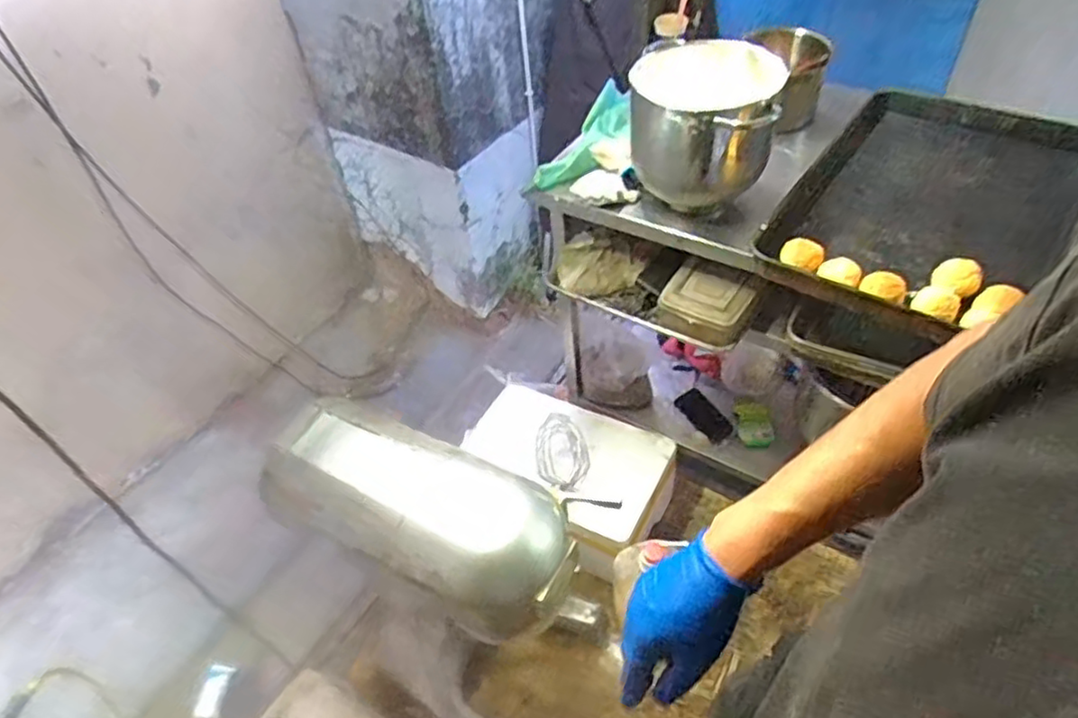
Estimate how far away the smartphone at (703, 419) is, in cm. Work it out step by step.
Edges: (682, 393), (727, 439)
Physical size parallel to the image plane: about 14.8 cm
Size in pixels = sqrt((727 - 682)^2 + (439 - 393)^2) = 64 px
Focal length: about 680 px
Depth = focal length * physical size / size in pixels = 680 * 14.8 / 64 = 157.2 cm
